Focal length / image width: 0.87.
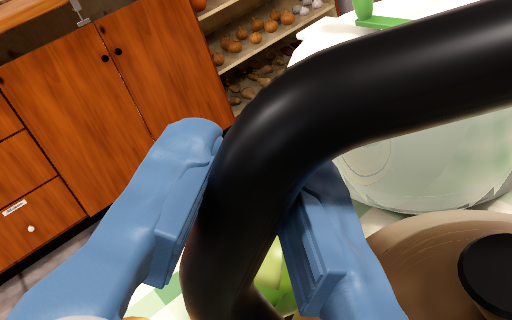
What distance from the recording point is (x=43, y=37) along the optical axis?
1948 mm

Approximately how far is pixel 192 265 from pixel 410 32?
73mm

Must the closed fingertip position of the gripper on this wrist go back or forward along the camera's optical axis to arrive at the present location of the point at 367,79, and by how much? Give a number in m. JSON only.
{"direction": "back", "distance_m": 0.044}

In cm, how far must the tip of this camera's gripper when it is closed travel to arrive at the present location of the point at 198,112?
184.1

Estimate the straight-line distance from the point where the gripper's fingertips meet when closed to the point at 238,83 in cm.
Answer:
228.1

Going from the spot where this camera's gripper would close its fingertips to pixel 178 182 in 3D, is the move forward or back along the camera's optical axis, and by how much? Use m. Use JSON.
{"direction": "back", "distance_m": 0.026}

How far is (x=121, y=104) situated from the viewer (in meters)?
1.722

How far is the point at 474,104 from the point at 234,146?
45 mm

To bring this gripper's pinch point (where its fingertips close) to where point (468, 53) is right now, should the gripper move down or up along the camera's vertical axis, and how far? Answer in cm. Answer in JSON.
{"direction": "up", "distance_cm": 2.0}

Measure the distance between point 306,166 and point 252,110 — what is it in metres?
0.015

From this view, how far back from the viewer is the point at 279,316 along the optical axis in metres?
0.145

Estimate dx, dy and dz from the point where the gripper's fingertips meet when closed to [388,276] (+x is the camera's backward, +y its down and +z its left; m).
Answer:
(-0.035, 0.039, -0.049)

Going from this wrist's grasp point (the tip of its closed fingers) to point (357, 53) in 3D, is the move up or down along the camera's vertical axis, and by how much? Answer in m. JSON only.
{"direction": "up", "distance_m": 0.021}

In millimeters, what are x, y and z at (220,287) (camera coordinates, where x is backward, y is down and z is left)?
(-112, 32, 9)

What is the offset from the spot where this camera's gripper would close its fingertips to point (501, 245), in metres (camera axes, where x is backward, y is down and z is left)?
(-0.007, 0.023, -0.074)

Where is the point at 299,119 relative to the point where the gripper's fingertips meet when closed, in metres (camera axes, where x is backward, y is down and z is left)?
(0.040, -0.009, -0.011)

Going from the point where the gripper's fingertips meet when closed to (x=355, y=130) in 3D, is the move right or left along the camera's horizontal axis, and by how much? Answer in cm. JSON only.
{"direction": "right", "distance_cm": 2.1}

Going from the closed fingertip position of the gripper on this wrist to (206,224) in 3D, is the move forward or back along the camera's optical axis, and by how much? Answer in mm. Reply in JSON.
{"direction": "back", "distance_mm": 20}

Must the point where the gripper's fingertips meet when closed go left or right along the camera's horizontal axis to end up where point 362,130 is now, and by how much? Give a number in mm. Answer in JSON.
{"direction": "right", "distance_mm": 22}

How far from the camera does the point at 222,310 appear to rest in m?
0.119
